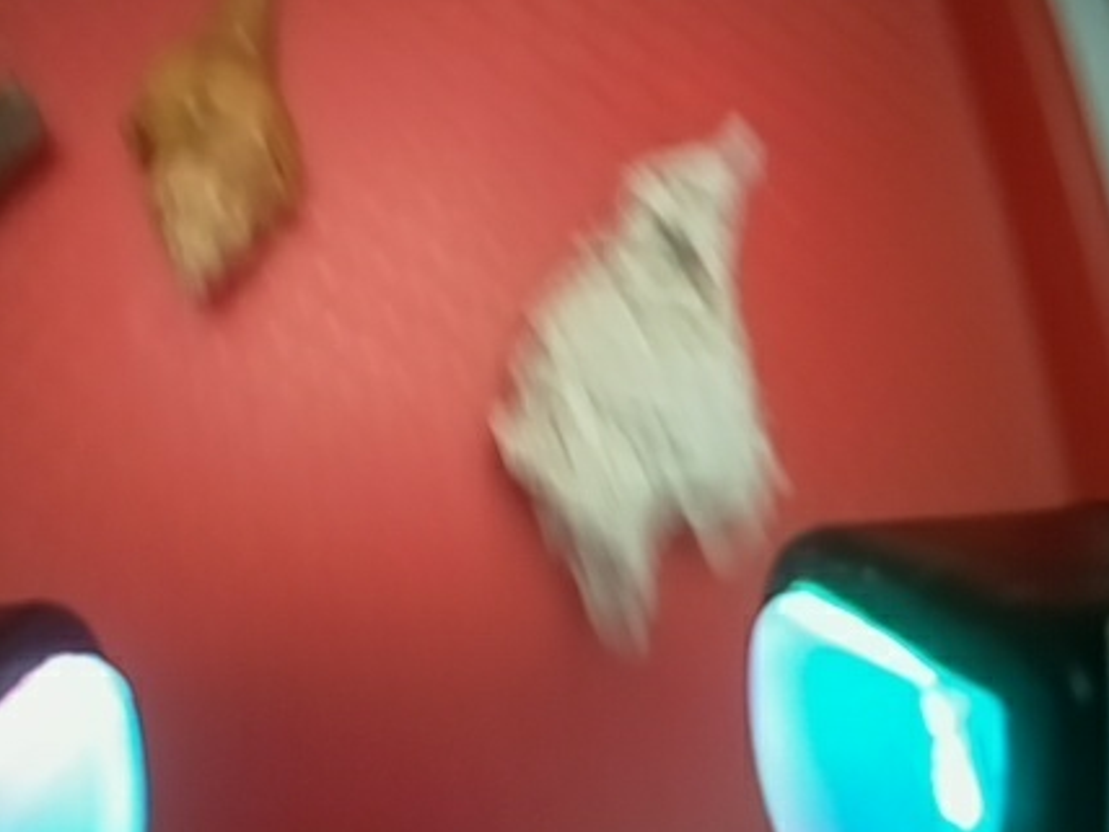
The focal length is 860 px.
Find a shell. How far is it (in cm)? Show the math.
Location: (213, 141)
Endpoints: (131, 120), (283, 101)
Span in pixels = √((283 − 131)² + (120 − 101)²) = 153 px
Physical span ≈ 2.8 cm
Depth = focal length × physical span ÷ span in pixels = 860 × 2.8 ÷ 153 = 15.7 cm
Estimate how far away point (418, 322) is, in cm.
17.5
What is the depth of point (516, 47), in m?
0.185
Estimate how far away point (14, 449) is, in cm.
16.5
